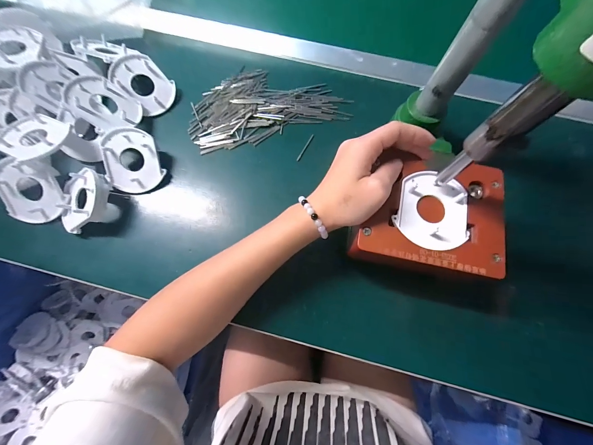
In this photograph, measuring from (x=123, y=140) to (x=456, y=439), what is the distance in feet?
2.301

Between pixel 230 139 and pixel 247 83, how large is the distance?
86mm

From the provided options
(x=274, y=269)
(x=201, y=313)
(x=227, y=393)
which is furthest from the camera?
(x=227, y=393)

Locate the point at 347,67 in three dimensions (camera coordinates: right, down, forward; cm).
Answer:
(7.1, -21.5, 34.6)

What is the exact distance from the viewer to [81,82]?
284 millimetres

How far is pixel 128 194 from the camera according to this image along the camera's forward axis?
29.0 cm

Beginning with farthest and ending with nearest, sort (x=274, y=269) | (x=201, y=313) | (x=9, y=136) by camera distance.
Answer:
(x=9, y=136), (x=274, y=269), (x=201, y=313)

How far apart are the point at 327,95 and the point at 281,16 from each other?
0.977ft

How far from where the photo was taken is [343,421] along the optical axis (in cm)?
31.6

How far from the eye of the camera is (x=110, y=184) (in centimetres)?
27.6

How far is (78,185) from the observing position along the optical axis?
27.6 centimetres

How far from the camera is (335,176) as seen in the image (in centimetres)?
20.9

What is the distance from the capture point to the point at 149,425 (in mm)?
170

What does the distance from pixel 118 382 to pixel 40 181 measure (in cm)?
23.6

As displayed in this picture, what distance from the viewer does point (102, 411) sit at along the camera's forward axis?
162 millimetres

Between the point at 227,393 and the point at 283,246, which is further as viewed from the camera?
the point at 227,393

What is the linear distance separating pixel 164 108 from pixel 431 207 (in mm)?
338

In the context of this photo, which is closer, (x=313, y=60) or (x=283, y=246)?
(x=283, y=246)

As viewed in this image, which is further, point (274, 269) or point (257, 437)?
point (257, 437)

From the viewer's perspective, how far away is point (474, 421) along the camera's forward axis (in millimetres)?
423

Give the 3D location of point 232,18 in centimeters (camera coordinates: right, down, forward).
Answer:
(-12.1, -38.9, 47.6)

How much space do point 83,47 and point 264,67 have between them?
220mm

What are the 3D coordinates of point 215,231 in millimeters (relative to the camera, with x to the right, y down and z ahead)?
(-90, 10, 280)
